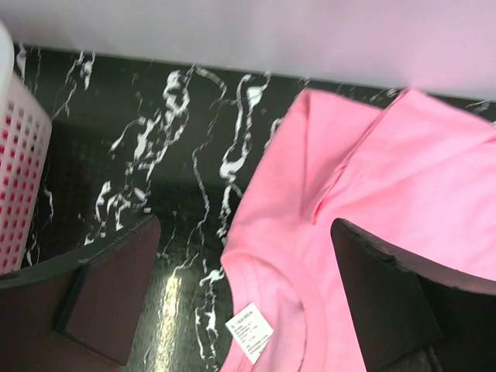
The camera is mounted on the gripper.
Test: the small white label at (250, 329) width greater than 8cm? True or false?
False
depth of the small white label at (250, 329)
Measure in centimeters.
26.3cm
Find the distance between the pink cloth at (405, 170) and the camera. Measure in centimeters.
27.6cm
